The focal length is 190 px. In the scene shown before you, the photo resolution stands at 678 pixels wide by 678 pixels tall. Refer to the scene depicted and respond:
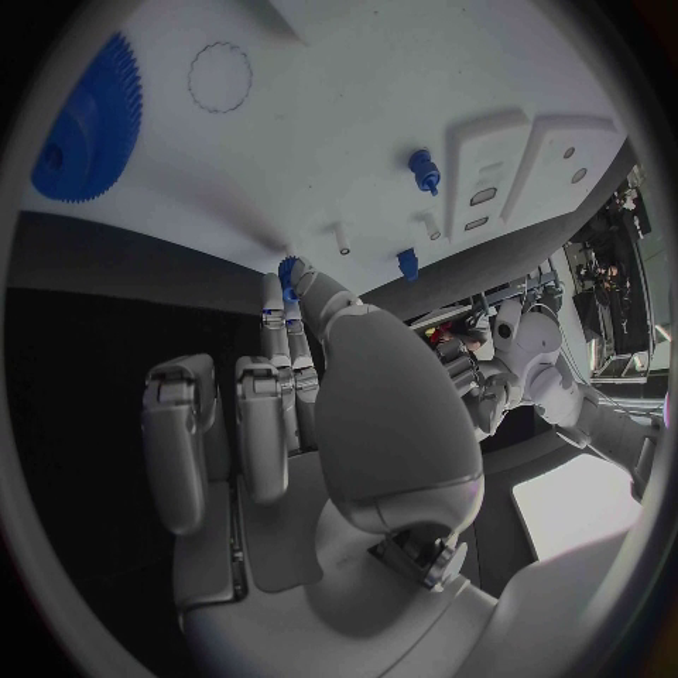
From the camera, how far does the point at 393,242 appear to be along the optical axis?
0.164 metres

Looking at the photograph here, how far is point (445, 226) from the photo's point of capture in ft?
0.491

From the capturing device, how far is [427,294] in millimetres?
378

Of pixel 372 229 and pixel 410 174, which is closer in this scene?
pixel 410 174

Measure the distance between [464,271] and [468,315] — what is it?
152.8 centimetres

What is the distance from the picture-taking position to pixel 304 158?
75 millimetres

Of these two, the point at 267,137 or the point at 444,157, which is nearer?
the point at 267,137

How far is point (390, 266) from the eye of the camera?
21.0cm

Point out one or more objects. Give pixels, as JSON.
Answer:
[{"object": "blue gear", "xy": [85, 119]}]

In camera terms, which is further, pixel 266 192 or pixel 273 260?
pixel 273 260

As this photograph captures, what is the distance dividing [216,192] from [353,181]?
0.245 ft

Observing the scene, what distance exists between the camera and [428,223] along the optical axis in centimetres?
13.2

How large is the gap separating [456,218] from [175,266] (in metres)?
0.229

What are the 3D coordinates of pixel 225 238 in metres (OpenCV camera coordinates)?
(-0.071, -0.053, 0.105)

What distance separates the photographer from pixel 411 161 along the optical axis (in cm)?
8.3

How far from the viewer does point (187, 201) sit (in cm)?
7.0

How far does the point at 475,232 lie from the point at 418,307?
13.07 inches

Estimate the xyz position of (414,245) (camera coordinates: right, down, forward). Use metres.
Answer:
(0.082, -0.077, 0.175)
